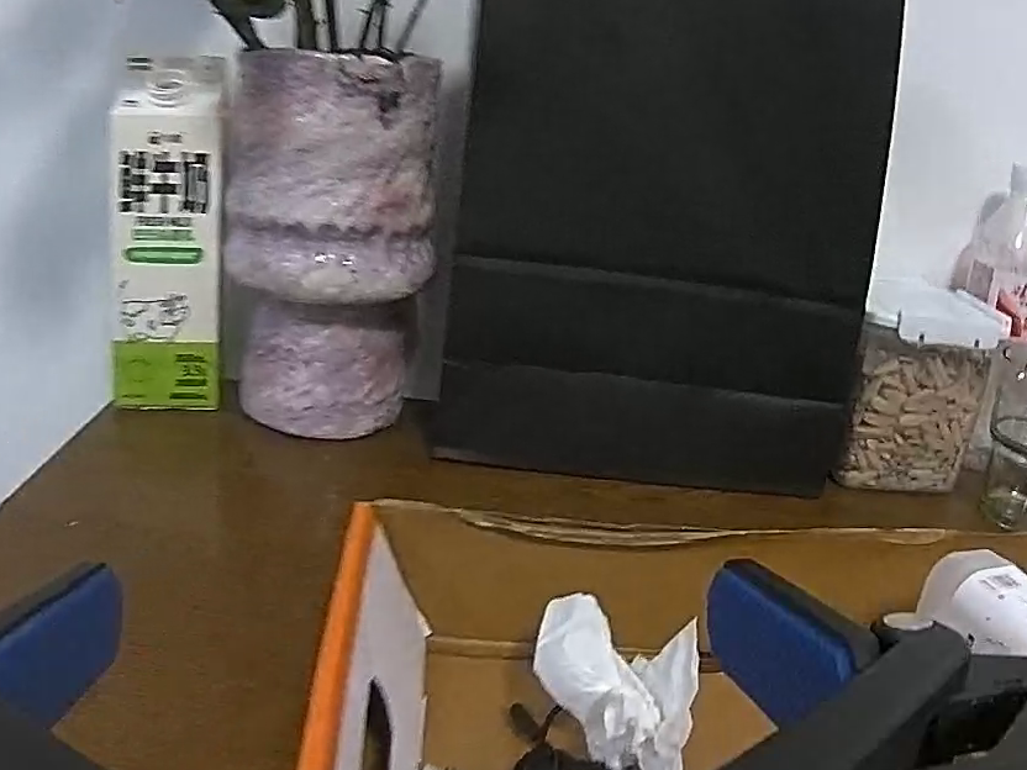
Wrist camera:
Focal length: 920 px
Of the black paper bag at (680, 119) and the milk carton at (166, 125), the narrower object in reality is the milk carton.
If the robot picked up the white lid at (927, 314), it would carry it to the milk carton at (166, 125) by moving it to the left in the frame.
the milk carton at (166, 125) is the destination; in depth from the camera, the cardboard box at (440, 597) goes farther
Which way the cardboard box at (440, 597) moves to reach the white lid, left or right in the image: right.
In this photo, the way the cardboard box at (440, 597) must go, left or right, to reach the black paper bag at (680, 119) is right.
